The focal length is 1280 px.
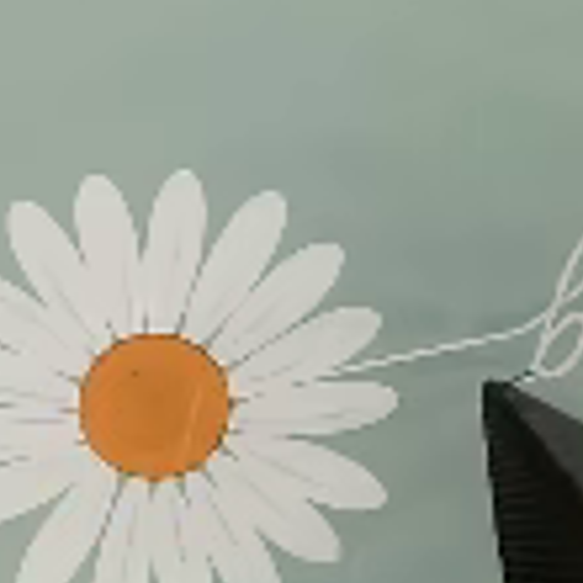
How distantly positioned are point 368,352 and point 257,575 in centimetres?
6.5

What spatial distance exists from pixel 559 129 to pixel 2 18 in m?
0.140

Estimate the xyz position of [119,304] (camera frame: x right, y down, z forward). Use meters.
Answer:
(-0.043, 0.003, 0.319)

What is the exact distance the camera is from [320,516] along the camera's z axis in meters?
0.333

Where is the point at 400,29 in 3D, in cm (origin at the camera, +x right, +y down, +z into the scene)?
(2.7, -6.5, 31.2)

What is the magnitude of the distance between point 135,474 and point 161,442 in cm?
1.1

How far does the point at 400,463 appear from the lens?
0.333m

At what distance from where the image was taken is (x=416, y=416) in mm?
331

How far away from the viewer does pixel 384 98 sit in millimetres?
315

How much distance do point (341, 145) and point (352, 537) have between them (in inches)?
4.02

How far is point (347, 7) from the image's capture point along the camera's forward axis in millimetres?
310

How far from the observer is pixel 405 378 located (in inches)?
12.94

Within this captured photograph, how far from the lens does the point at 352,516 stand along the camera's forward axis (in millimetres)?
334

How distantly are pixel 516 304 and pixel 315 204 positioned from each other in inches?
2.28

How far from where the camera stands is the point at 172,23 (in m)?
0.307

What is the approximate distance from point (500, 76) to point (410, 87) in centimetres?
2.3

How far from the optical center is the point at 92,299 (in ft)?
1.043

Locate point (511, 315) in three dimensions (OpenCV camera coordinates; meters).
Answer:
(0.056, 0.006, 0.328)
